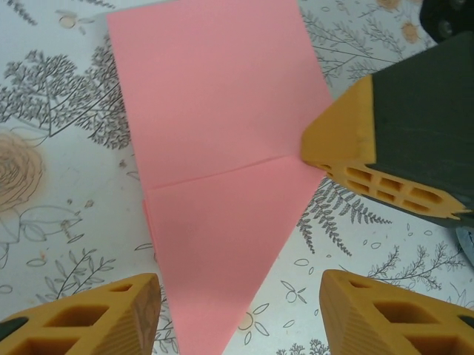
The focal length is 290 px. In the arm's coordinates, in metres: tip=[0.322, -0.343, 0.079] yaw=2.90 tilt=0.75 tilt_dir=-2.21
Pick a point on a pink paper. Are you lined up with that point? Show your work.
Pink paper: pixel (219, 227)
Going straight down, the gripper lands at: (209, 276)
Gap right in the image ≈ 0.004 m
Gap up in the image ≈ 0.022 m
Image right, in the arm's axes = (cos(yaw), sin(yaw)) = (cos(2.90), sin(2.90)) = (-0.971, 0.239)
Image up, in the arm's axes = (-sin(yaw), cos(yaw)) = (-0.239, -0.971)
Move = gap right × image right + gap up × image up = 0.004 × (-0.971, 0.239) + 0.022 × (-0.239, -0.971) = (-0.009, -0.020) m
Goal = tip + move = (0.322, -0.343) + (-0.009, -0.020) = (0.313, -0.363) m
Length of the move = √((-0.009)² + (-0.020)²) = 0.022 m
Lined up (within 0.02 m)? 0.022 ≥ 0.02, so no
